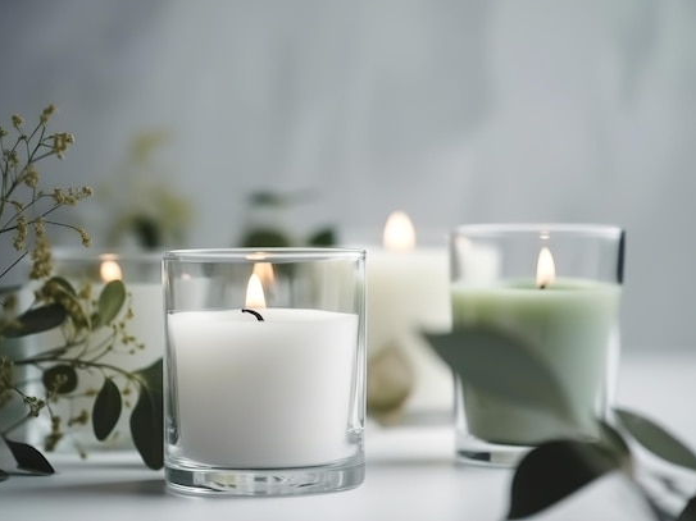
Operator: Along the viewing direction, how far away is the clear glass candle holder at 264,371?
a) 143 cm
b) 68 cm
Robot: b
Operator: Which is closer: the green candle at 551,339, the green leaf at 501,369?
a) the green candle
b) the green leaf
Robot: b
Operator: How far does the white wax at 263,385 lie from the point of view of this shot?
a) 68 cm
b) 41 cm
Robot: a
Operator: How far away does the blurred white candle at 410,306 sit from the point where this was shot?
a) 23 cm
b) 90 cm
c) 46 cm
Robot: b
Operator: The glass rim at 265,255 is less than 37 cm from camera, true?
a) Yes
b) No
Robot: b
